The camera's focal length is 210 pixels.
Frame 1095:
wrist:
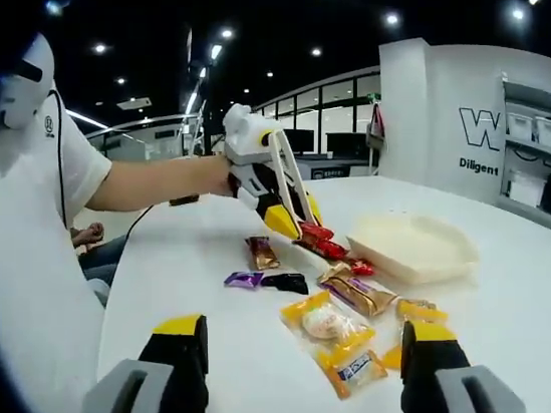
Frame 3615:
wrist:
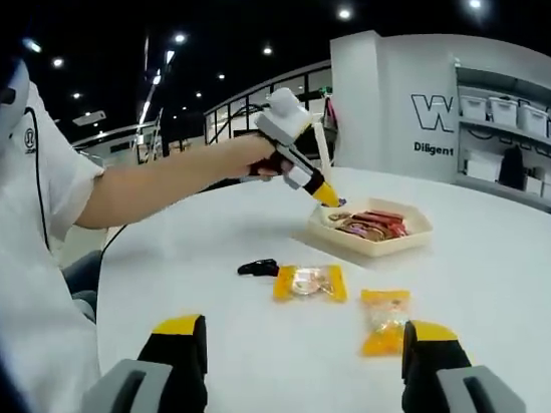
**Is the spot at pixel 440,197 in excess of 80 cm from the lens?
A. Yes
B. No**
B

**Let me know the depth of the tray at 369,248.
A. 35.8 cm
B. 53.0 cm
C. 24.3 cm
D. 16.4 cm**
C

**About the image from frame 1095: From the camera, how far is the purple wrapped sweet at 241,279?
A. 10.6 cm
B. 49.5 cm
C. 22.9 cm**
C

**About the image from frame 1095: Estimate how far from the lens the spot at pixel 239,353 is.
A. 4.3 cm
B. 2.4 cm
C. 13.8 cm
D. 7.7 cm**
C

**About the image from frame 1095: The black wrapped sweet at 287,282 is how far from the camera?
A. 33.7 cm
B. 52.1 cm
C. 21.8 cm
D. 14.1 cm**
C

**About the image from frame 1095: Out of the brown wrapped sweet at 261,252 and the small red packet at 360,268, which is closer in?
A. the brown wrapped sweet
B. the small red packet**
B

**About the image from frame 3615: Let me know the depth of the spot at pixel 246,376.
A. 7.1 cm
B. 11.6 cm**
B

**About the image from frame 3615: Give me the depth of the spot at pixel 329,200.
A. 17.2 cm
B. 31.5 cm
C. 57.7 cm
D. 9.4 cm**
B

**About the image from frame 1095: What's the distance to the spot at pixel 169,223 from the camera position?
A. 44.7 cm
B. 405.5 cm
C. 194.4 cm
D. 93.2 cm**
A

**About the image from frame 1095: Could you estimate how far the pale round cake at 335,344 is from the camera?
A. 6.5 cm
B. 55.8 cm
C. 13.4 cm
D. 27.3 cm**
C

